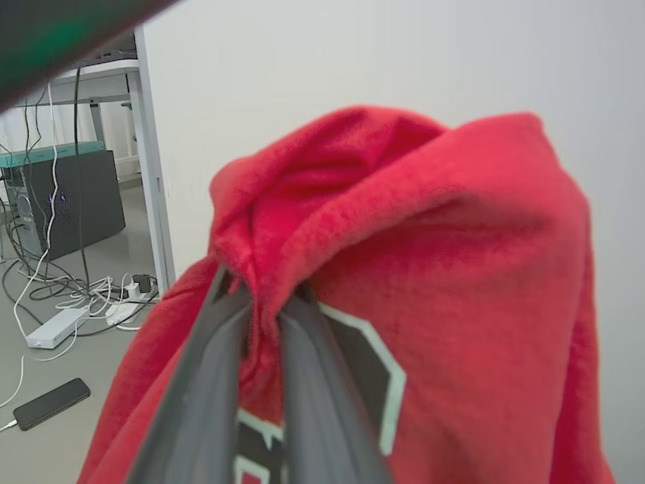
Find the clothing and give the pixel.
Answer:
(431, 221)

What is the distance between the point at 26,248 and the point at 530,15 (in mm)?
1992

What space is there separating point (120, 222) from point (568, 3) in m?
2.246

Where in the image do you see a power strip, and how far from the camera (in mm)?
(58,326), 1121 mm

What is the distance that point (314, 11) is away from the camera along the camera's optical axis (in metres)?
0.585

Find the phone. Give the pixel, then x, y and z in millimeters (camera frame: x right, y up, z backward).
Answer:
(50, 403), at (-667, -403, -856)

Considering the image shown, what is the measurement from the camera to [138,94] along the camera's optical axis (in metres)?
0.959

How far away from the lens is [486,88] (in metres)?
0.541

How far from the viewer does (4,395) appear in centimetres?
86.2

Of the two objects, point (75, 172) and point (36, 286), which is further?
point (75, 172)

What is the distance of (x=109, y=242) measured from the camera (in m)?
1.944

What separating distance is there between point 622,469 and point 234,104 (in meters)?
0.874

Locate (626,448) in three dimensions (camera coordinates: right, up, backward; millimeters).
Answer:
(457, -311, -631)

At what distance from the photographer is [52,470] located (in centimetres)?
69.7

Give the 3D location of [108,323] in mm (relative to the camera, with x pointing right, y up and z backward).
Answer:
(-713, -275, -1190)

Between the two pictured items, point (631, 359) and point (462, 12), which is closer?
point (462, 12)

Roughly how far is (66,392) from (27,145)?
122.0 cm

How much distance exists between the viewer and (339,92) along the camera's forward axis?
2.014 feet

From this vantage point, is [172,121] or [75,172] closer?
[172,121]

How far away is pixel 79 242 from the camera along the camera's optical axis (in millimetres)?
1743
